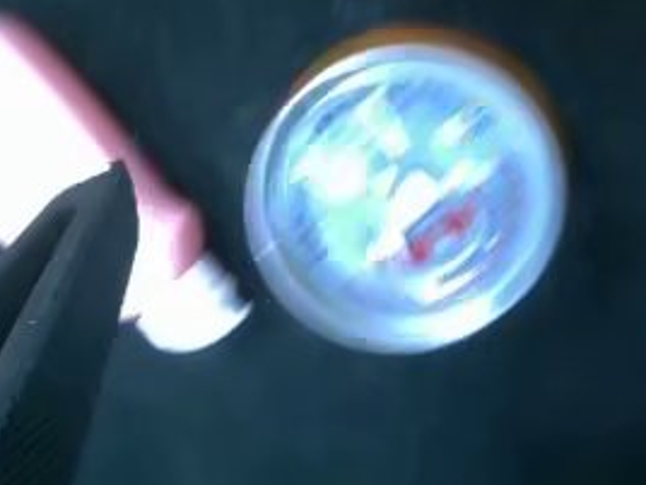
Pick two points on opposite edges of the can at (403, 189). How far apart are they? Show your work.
Real size ≈ 6.1 cm
Opposite edges: (247, 189), (565, 189)
Size in pixels = 565 - 247 = 318 px
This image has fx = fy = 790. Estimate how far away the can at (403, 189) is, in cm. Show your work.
Depth = focal length * real size / size in pixels = 790 * 6.1 / 318 = 15.2 cm
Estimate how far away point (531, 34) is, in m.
0.222
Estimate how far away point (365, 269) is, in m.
0.154
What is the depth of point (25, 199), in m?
0.229
